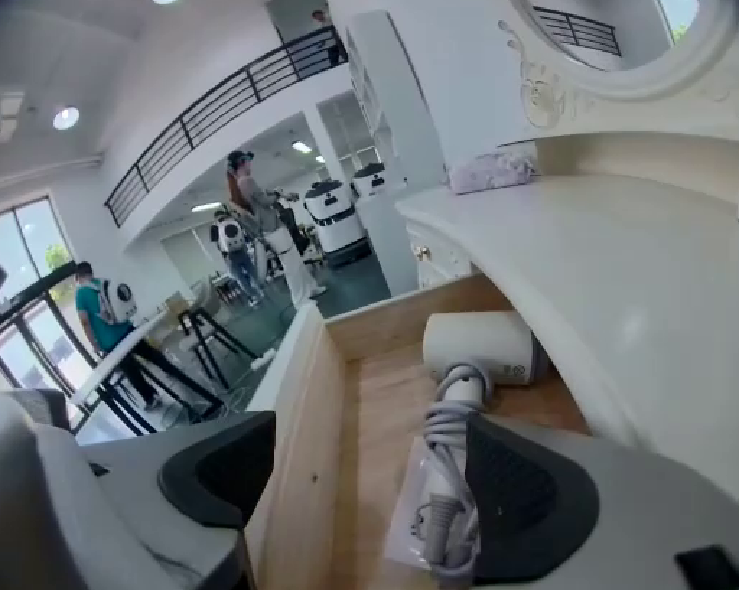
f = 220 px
Q: In this picture, how far from the camera is the hair dryer located at (477, 349)?
1: 6 cm
2: 10 cm
3: 31 cm
4: 18 cm
A: 4: 18 cm
Q: How far is it from the hair dryer located at (477, 349) over to the spot at (345, 204)?
1: 282 cm
2: 448 cm
A: 1: 282 cm
Q: Camera distance of the spot at (256, 352)?
1: 188 cm
2: 89 cm
A: 1: 188 cm
Q: Guess how far the spot at (345, 204) is from the lens.
1: 162 cm
2: 268 cm
A: 2: 268 cm
Q: If I'm looking through this camera, how far away is the spot at (377, 202)?
1: 131 cm
2: 250 cm
A: 1: 131 cm
Q: 9 cm — is the spot at (455, 420) closer than that to the camera?
1: Yes
2: No
A: 2: No
